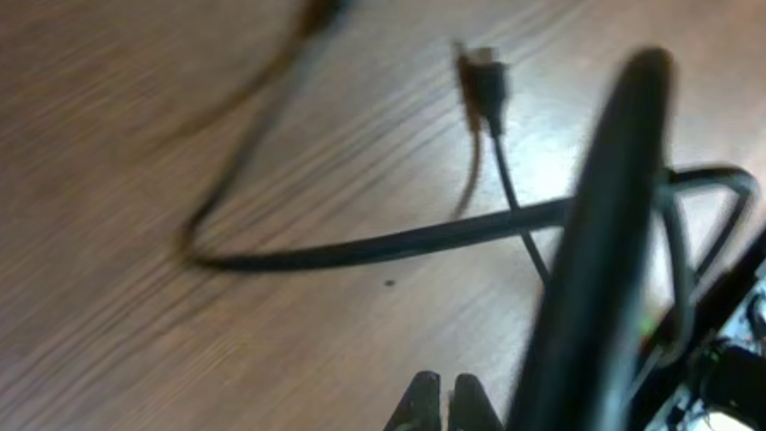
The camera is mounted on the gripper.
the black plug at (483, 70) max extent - 4.6 cm
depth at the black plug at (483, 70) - 32.3 cm
